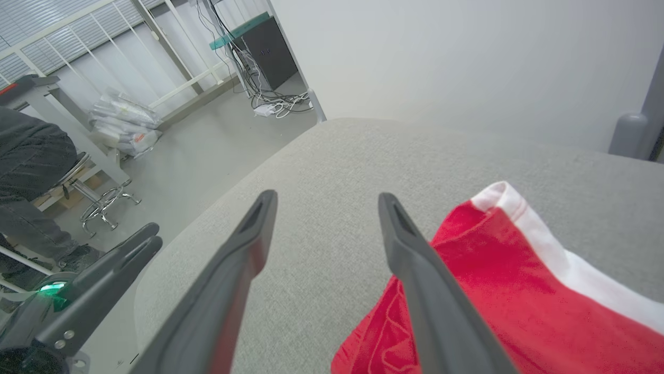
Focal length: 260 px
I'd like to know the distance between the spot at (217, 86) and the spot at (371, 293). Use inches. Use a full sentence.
Going straight from the spot at (217, 86) to the spot at (371, 293) covers 111.5 inches.
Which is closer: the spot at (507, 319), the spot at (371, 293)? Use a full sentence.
Of the spot at (507, 319) and the spot at (371, 293), the camera is closer to the spot at (507, 319).
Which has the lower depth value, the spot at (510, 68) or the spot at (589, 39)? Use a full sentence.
Of the spot at (510, 68) and the spot at (589, 39), nearest the camera position is the spot at (589, 39).
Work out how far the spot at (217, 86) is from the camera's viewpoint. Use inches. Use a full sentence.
The camera is separated from the spot at (217, 86) by 101.0 inches.
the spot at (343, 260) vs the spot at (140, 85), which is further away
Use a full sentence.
Looking at the spot at (343, 260) and the spot at (140, 85), the one further back is the spot at (140, 85).
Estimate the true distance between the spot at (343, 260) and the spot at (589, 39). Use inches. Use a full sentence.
The 3D distance between the spot at (343, 260) and the spot at (589, 39) comes to 21.8 inches.
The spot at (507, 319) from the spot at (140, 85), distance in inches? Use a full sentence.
The vector from the spot at (507, 319) to the spot at (140, 85) has a length of 116.7 inches.
